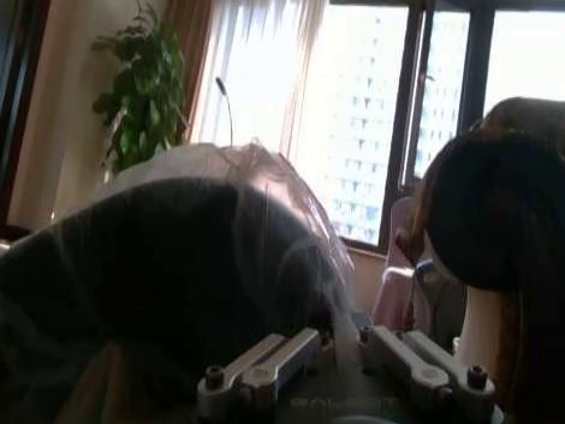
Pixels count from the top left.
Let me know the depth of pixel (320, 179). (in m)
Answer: 3.58m or so.
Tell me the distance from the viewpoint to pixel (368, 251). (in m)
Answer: 3.24m from the camera.
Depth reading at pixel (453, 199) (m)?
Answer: It's roughly 0.66m from the lens.
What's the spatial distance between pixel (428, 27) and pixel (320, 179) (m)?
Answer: I'd say 1.35m.
